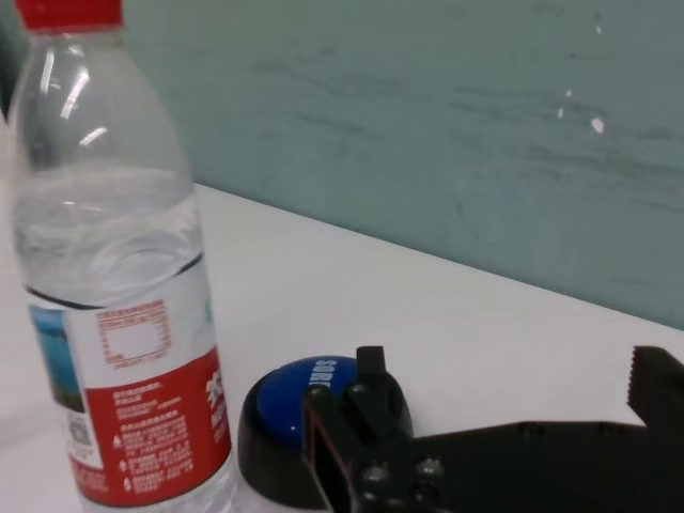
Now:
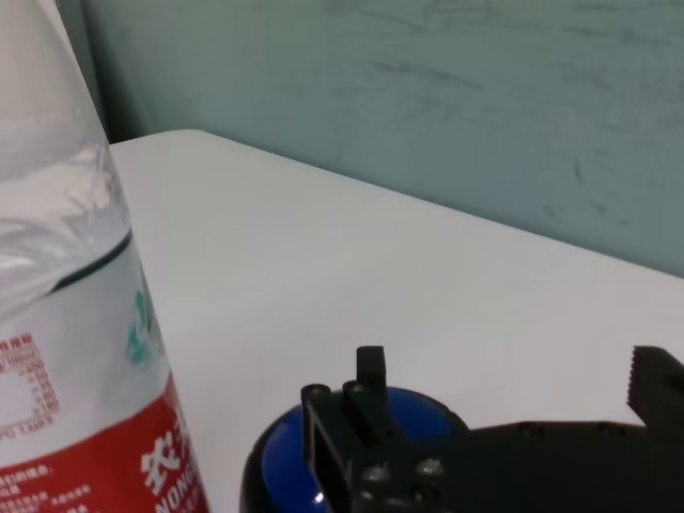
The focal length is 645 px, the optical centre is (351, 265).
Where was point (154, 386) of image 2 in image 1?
[213, 338]
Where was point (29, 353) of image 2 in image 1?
[160, 311]
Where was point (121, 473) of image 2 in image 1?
[197, 391]
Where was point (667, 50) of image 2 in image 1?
[521, 126]
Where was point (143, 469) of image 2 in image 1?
[207, 390]
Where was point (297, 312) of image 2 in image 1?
[247, 313]
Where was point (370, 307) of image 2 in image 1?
[306, 309]
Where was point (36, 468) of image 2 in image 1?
[153, 384]
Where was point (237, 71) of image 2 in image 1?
[166, 106]
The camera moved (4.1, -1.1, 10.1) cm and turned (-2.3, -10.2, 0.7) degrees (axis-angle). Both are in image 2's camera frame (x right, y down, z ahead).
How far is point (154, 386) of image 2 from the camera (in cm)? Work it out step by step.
Same point in image 1: (213, 338)
Lens distortion: small
With the camera's turn undone = (213, 338) rotated by (2.3, 10.2, -0.7) degrees = (331, 311)
Disparity in x = 331 - 154 = 177 px
Pixels from centre = 331 - 351 = -20 px
Depth = (focal length * move right - pixels from centre * move ahead) / disparity = (645 * 4.1 - (-20) * 10.1) / 177 = (2644.5 - (-202)) / 177 = 2846.5 / 177 = 16.1 cm
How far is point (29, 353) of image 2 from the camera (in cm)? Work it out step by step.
Same point in image 1: (160, 311)
Lens distortion: small
With the camera's turn undone = (160, 311) rotated by (2.3, 10.2, -0.7) degrees = (281, 285)
Disparity in x = 281 - 29 = 252 px
Pixels from centre = 281 - 351 = -70 px
Depth = (focal length * move right - pixels from centre * move ahead) / disparity = (645 * 4.1 - (-70) * 10.1) / 252 = (2644.5 - (-707)) / 252 = 3351.5 / 252 = 13.3 cm
